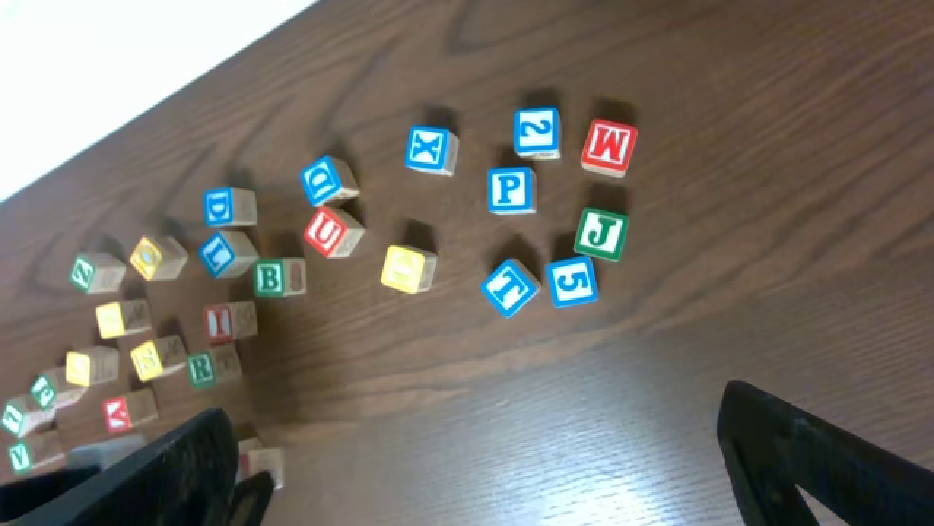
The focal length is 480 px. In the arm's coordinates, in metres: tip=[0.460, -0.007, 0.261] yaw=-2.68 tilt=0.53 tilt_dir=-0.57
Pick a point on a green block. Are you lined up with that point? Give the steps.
Green block: pixel (604, 225)
Where the gripper would land: (569, 317)
Error right in the image: about 0.026 m
Error up in the image: about 0.064 m
Image right, in the arm's axes = (cos(yaw), sin(yaw)) = (cos(-2.68), sin(-2.68)) = (-0.895, -0.445)
Image up, in the arm's axes = (-sin(yaw), cos(yaw)) = (0.445, -0.895)
Move = error right * image right + error up * image up = 0.026 * (-0.895, -0.445) + 0.064 * (0.445, -0.895) = (0.005, -0.069) m
New position = tip + move = (0.460, -0.007) + (0.005, -0.069) = (0.465, -0.076) m
Length of the move = sqrt(0.005^2 + (-0.069)^2) = 0.069 m
Lined up (within 0.02 m)? 0.069 >= 0.02, so no
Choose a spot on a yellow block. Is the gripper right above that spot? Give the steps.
Yellow block: pixel (403, 268)
Where the gripper would land: (569, 317)
Error right in the image: about -0.118 m
Error up in the image: about 0.036 m
Image right, in the arm's axes = (cos(yaw), sin(yaw)) = (cos(-2.68), sin(-2.68)) = (-0.895, -0.445)
Image up, in the arm's axes = (-sin(yaw), cos(yaw)) = (0.445, -0.895)
Move = error right * image right + error up * image up = -0.118 * (-0.895, -0.445) + 0.036 * (0.445, -0.895) = (0.122, 0.020) m
New position = tip + move = (0.460, -0.007) + (0.122, 0.020) = (0.582, 0.013) m
Length of the move = sqrt(0.122^2 + 0.020^2) = 0.124 m
Lined up (within 0.02 m)? 0.124 >= 0.02, so no
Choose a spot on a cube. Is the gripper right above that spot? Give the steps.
Cube: pixel (228, 253)
Where the gripper would land: (569, 317)
Error right in the image: about -0.280 m
Error up in the image: about 0.049 m
Image right, in the arm's axes = (cos(yaw), sin(yaw)) = (cos(-2.68), sin(-2.68)) = (-0.895, -0.445)
Image up, in the arm's axes = (-sin(yaw), cos(yaw)) = (0.445, -0.895)
Move = error right * image right + error up * image up = -0.280 * (-0.895, -0.445) + 0.049 * (0.445, -0.895) = (0.272, 0.081) m
New position = tip + move = (0.460, -0.007) + (0.272, 0.081) = (0.732, 0.074) m
Length of the move = sqrt(0.272^2 + 0.081^2) = 0.284 m
Lined up (within 0.02 m)? 0.284 >= 0.02, so no
